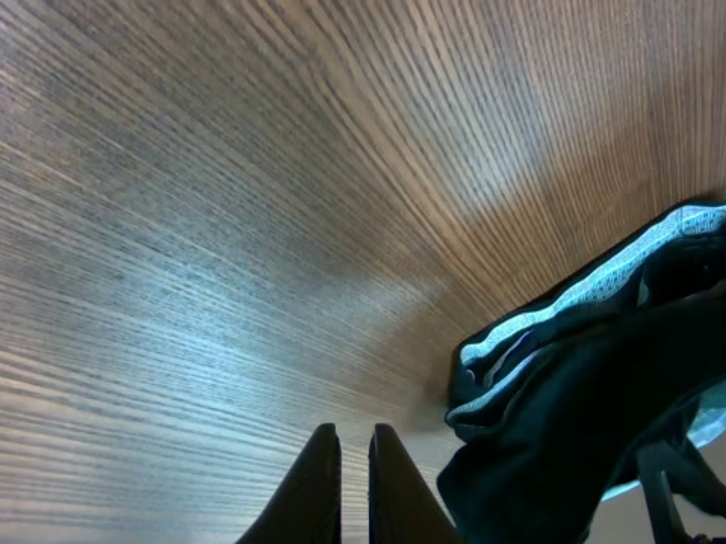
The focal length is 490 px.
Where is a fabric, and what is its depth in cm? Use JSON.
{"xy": [636, 357], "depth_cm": 27.1}
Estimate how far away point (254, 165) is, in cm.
13.9
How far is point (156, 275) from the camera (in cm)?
15.3
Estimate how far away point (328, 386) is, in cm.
25.0
